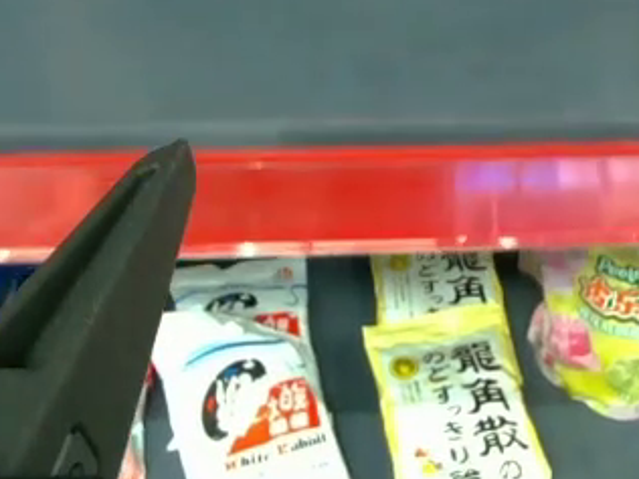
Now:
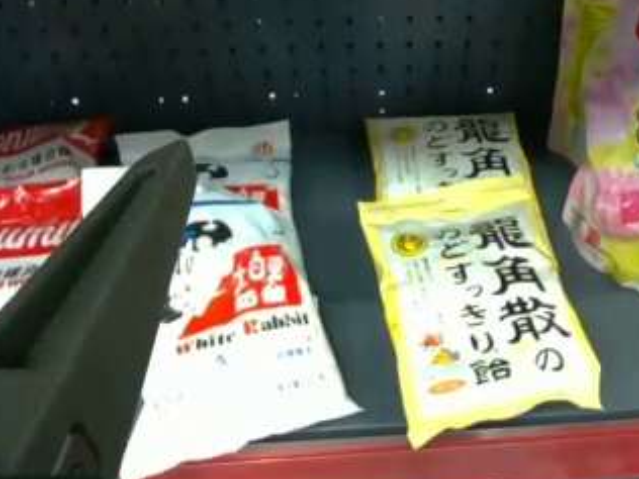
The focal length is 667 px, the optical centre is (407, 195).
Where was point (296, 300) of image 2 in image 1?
[316, 423]
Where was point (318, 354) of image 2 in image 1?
[334, 467]
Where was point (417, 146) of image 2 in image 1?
[411, 274]
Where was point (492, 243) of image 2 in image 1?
[469, 367]
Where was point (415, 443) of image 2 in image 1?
out of view
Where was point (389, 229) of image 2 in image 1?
[388, 352]
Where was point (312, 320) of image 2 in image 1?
[328, 438]
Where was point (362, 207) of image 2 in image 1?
[366, 331]
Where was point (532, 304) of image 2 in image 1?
[499, 421]
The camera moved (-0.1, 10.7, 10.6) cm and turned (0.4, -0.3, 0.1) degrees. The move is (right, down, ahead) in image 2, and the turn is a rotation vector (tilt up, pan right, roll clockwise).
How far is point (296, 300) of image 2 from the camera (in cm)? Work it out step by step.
In image 1: (316, 423)
Lens distortion: small
Corrected for the turn = (316, 423) rotated by (-0.4, 0.3, -0.1) degrees = (320, 428)
Parallax in y = 428 - 300 = 128 px
Pixels from centre = 428 - 195 = 233 px
Depth = (focal length · move down - pixels from centre · move ahead) / parallax = (667 · 10.7 - 233 · 10.6) / 128 = (7136.9 - 2469.8) / 128 = 4667.1 / 128 = 36.5 cm
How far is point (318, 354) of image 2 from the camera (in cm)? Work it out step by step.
In image 1: (334, 467)
Lens distortion: small
Corrected for the turn = (334, 467) rotated by (-0.4, 0.3, -0.1) degrees = (338, 472)
Parallax in y = 472 - 354 = 118 px
Pixels from centre = 472 - 195 = 277 px
Depth = (focal length · move down - pixels from centre · move ahead) / parallax = (667 · 10.7 - 277 · 10.6) / 118 = (7136.9 - 2936.2) / 118 = 4200.7 / 118 = 35.6 cm
